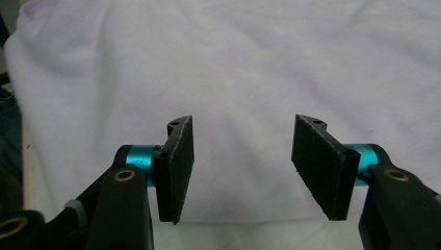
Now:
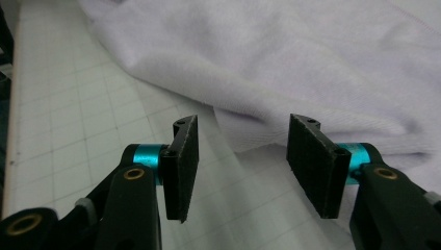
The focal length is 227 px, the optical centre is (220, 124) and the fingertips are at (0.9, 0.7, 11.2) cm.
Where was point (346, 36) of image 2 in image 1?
[320, 16]
